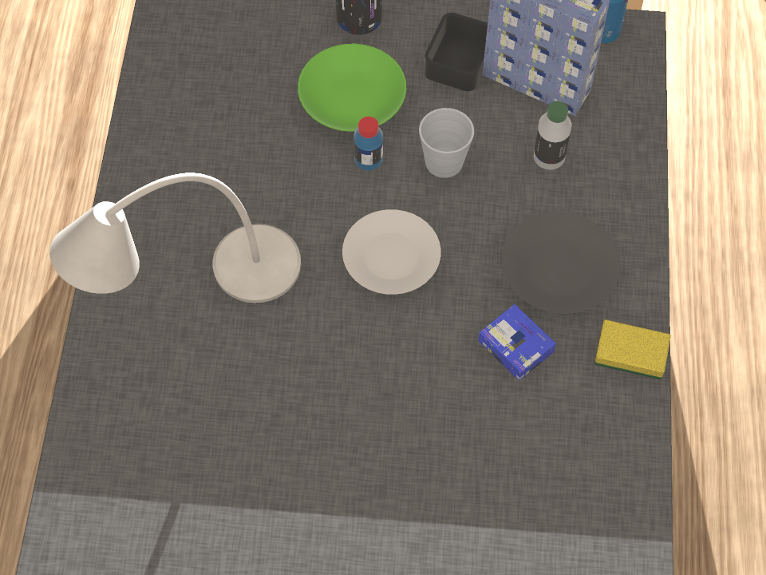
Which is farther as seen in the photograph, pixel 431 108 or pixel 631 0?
pixel 631 0

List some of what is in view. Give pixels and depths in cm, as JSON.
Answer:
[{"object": "bowl", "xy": [351, 86], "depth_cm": 235.0}, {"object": "cup", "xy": [445, 140], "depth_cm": 228.5}]

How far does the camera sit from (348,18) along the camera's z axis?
236.9 cm

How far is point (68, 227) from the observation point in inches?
76.19

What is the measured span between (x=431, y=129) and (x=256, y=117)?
0.280 metres

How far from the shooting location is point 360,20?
2.367m

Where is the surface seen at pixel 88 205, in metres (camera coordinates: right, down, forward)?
(-0.592, -0.164, 3.001)

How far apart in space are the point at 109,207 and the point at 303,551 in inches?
20.43

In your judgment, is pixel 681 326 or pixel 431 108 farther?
pixel 681 326

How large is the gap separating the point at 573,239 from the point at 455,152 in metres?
0.218

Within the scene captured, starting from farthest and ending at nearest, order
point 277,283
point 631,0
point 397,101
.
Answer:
point 631,0
point 397,101
point 277,283

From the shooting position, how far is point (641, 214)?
2242mm

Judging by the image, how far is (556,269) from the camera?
219.0cm

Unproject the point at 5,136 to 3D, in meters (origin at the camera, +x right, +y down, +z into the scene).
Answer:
(-0.778, -0.310, 3.081)

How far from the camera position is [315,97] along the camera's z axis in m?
2.333

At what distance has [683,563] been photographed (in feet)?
8.674

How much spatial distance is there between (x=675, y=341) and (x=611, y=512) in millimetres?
907

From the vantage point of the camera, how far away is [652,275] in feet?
7.187
